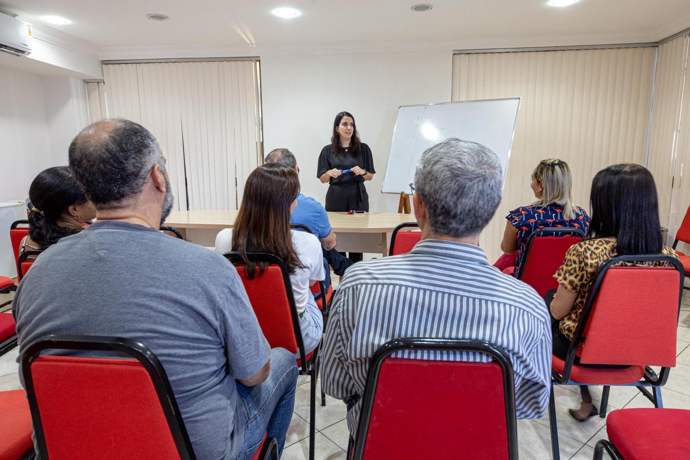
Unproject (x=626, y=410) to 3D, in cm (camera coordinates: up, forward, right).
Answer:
(-53, 117, 82)

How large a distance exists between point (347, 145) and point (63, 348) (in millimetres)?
3612

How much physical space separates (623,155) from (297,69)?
3.79m

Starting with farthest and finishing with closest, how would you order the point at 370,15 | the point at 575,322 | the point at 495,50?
1. the point at 495,50
2. the point at 370,15
3. the point at 575,322

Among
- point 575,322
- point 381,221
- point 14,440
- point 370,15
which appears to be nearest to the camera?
point 14,440

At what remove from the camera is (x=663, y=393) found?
6.98 ft

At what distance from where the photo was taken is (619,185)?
145cm

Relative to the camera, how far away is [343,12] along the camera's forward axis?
3557 millimetres

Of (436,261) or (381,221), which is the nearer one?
(436,261)

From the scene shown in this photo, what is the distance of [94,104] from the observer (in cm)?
509

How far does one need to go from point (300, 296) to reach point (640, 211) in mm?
1293

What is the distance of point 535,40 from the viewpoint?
14.0 ft

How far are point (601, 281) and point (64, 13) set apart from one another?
4536mm

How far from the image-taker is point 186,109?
4.94 metres

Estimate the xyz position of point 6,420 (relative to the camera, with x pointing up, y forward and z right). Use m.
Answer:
(-0.53, 1.13, -0.95)

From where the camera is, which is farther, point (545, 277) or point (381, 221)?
point (381, 221)

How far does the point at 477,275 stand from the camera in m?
0.81

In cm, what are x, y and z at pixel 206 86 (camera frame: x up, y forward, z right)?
(174, 488, -169)

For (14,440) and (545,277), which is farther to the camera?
(545,277)

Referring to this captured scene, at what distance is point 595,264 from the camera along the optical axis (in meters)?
1.43

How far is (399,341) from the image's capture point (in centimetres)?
75

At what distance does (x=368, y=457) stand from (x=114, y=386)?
1.71ft

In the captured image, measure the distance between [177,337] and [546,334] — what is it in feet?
2.60
